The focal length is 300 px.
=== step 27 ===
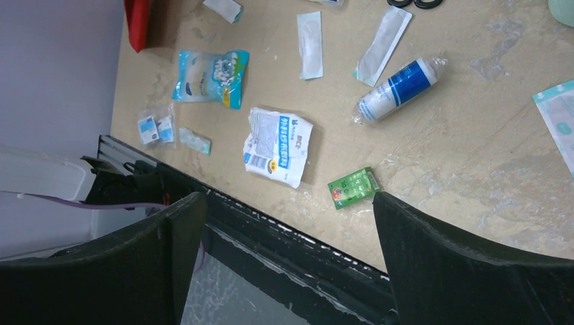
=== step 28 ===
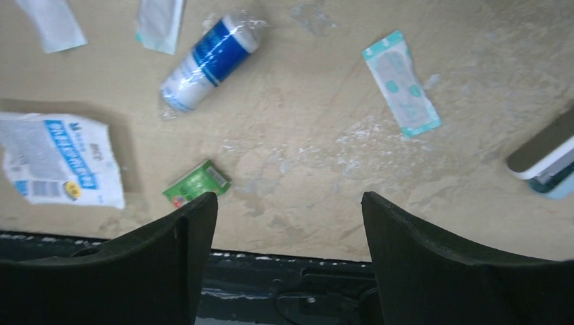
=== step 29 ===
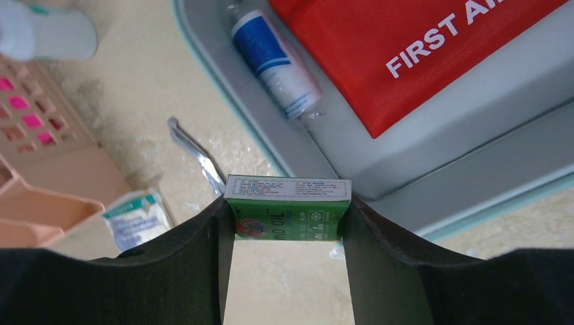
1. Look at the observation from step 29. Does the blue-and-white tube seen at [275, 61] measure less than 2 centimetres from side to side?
No
